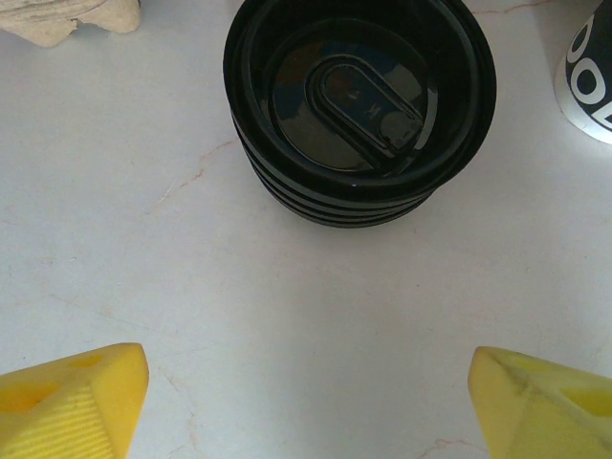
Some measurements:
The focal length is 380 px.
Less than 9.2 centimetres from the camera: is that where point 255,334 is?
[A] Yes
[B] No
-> B
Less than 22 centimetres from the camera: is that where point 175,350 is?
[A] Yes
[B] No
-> A
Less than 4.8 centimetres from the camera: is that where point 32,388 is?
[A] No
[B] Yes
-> A
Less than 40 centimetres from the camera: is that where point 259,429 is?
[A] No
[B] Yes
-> B
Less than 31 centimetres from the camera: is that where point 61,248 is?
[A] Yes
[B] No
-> A
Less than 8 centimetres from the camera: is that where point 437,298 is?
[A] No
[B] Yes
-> A
